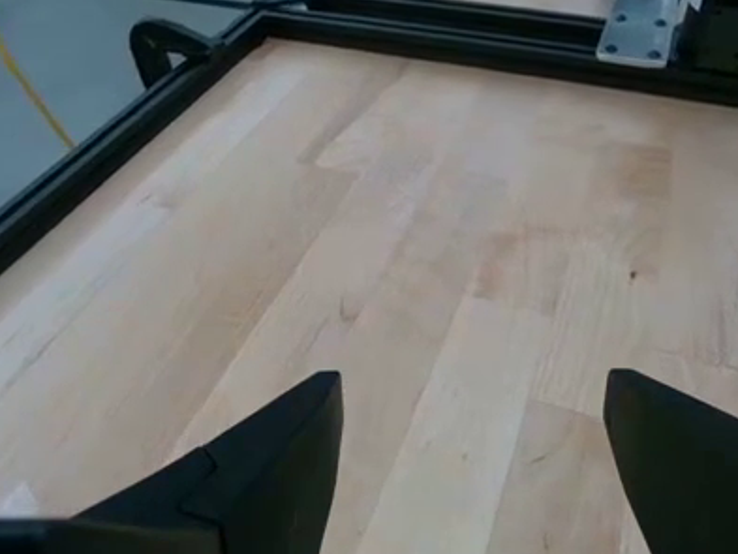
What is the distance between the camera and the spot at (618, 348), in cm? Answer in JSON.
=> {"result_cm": 28.5}
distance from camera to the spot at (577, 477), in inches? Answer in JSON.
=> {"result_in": 9.6}
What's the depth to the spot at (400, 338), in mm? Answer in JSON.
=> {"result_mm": 301}
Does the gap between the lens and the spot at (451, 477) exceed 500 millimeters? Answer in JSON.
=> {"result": false}
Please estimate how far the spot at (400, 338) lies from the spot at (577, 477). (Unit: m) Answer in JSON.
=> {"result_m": 0.104}
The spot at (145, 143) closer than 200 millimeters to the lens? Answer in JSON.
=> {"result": false}
